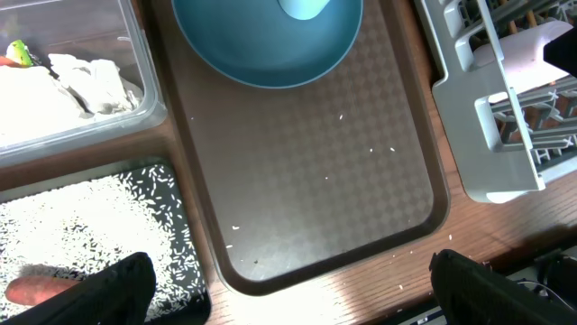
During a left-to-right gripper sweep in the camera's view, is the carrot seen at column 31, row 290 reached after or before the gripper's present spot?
Before

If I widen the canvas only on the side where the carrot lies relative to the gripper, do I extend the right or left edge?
Left

